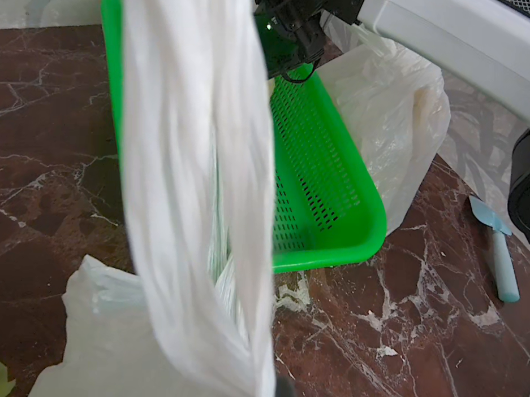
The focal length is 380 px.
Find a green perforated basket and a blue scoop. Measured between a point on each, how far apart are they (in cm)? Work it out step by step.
Green perforated basket: pixel (331, 214), depth ≈ 45.9 cm
Blue scoop: pixel (500, 254), depth ≈ 58.4 cm
Gap across the image ≈ 29.0 cm
Depth gap = 58.4 − 45.9 = 12.5 cm
Total distance = √(gap across the image² + depth gap²) = √(29.0² + 12.5²) = 31.6 cm
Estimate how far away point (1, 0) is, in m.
0.479
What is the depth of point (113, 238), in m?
0.376
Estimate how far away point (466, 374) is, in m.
0.454
